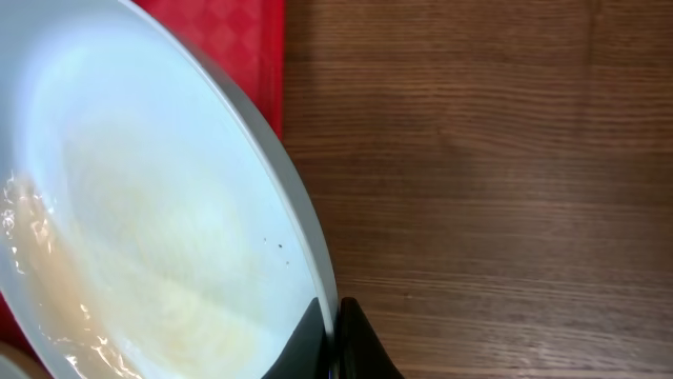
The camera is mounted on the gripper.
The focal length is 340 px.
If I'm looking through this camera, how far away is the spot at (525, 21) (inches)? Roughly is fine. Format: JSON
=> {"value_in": 7}
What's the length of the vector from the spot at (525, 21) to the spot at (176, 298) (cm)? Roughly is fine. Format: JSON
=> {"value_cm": 21}
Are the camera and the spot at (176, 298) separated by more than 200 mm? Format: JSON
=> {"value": false}
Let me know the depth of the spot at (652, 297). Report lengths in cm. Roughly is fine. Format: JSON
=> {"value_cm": 18}
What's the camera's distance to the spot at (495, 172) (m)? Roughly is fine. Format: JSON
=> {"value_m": 0.18}
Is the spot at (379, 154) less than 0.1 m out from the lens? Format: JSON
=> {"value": false}
